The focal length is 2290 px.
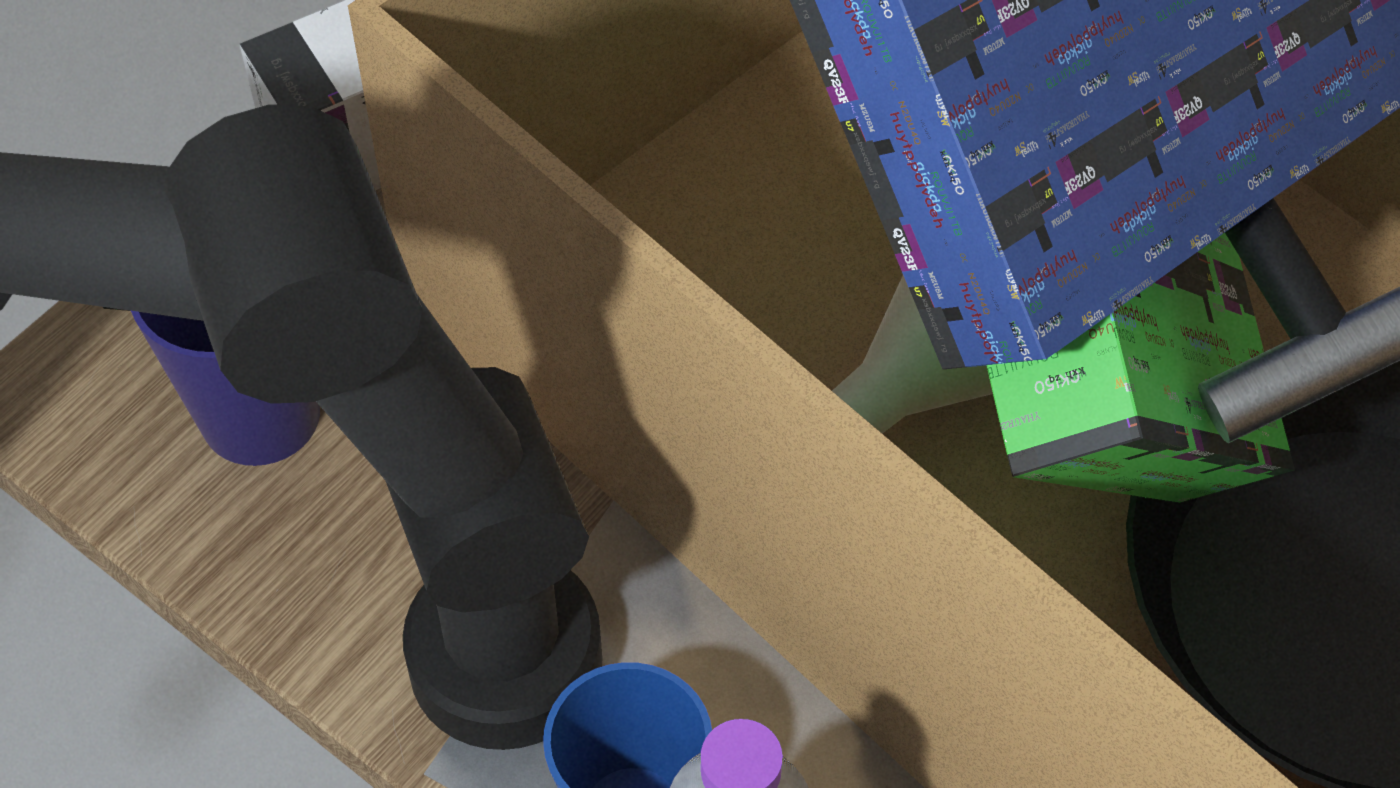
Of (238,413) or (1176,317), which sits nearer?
(1176,317)

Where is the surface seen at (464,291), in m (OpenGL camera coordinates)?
(-0.111, 0.048, -1.076)

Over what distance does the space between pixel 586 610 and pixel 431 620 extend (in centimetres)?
6.9

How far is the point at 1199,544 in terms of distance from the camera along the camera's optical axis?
1074 mm

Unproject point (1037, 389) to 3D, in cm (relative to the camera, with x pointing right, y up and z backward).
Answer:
(13.2, 0.2, -89.6)

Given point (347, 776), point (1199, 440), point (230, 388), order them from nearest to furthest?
point (1199, 440) < point (230, 388) < point (347, 776)

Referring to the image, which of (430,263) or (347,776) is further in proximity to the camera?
(347,776)

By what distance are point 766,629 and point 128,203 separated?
1.294ft

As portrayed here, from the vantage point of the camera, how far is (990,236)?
2.782 ft

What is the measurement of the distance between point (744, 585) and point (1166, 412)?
0.222 metres

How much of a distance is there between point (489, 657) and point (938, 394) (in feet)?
0.815

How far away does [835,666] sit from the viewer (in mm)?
1006

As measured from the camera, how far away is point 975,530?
0.833 metres

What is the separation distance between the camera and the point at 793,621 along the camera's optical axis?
1.012m

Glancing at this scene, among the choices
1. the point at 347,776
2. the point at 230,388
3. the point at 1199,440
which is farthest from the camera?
the point at 347,776

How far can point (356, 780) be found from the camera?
194.6cm

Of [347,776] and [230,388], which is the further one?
[347,776]

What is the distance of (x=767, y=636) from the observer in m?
1.047

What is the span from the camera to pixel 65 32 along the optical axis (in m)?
2.411

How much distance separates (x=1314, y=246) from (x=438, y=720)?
510mm

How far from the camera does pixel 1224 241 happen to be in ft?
3.407

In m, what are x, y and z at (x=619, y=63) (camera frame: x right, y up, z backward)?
(-0.040, 0.165, -1.141)

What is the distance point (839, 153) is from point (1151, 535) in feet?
0.925
